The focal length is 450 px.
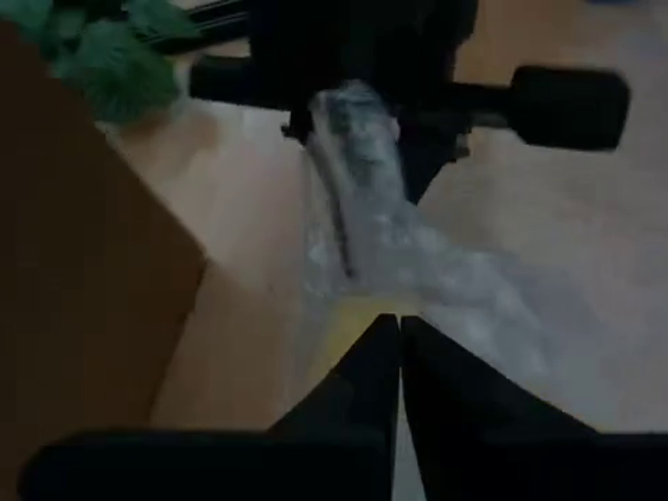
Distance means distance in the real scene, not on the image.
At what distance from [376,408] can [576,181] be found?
0.244 m

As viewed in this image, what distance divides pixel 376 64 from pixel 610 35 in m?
0.263

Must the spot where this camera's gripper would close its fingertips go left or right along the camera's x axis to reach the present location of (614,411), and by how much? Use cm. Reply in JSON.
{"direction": "right", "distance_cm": 10.3}

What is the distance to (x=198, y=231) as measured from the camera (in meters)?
0.338

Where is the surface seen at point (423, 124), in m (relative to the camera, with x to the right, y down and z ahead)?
(0.037, -0.052, 0.187)

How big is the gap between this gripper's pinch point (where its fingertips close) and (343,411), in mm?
50

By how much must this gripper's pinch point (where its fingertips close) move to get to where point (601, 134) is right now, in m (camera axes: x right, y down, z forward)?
(0.077, -0.060, 0.042)

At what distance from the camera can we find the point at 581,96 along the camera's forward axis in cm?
14.8

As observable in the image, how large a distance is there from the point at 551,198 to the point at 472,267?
6.6cm

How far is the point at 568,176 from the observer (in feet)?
0.855

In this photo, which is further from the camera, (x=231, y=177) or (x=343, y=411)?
(x=231, y=177)

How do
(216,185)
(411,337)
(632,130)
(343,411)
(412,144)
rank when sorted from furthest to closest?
(216,185) > (632,130) > (412,144) > (411,337) > (343,411)

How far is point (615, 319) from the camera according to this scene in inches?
8.04

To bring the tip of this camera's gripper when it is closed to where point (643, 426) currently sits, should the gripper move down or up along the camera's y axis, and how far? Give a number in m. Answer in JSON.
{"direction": "down", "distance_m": 0.052}

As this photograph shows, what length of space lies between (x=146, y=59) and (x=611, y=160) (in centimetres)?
40.7

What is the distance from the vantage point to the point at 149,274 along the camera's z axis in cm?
26.3

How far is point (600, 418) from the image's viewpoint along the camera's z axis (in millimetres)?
183

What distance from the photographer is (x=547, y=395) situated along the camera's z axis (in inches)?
7.69

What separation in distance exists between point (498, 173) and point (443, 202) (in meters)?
0.040

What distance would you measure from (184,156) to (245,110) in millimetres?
70

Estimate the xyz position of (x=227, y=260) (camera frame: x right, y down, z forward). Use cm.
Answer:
(-7.2, 0.7, 31.0)

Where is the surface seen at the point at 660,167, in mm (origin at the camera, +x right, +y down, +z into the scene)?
(183, -47, 243)

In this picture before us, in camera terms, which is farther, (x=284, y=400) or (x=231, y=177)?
(x=231, y=177)

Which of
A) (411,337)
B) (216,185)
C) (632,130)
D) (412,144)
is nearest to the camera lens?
(411,337)

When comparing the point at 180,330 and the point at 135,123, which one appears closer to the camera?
the point at 180,330

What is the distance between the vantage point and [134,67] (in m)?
0.431

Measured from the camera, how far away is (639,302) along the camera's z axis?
0.673ft
